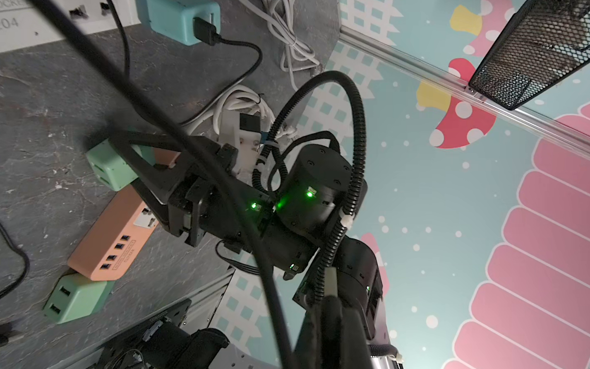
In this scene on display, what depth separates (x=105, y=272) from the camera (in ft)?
1.072

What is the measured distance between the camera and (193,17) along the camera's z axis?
0.696ft

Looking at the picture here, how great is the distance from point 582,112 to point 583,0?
557 mm

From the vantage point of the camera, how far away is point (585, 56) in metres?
0.260

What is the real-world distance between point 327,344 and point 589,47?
387mm

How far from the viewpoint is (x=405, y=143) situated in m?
0.768

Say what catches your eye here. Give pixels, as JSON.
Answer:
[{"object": "black cable", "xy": [117, 77]}]

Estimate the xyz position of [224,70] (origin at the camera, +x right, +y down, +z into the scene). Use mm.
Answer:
(-95, -149, 396)

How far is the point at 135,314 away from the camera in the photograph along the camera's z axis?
1.575ft

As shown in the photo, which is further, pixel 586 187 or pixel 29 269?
pixel 586 187

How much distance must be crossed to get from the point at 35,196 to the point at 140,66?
13.5cm

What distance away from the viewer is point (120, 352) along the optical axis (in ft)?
1.528

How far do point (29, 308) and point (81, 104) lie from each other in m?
0.196

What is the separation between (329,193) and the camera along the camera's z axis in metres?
0.217

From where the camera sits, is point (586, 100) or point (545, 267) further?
point (545, 267)

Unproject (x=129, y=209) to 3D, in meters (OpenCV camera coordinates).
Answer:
(-0.175, 0.024, 0.326)

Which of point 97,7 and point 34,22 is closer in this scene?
point 34,22

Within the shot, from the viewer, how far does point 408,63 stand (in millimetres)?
765
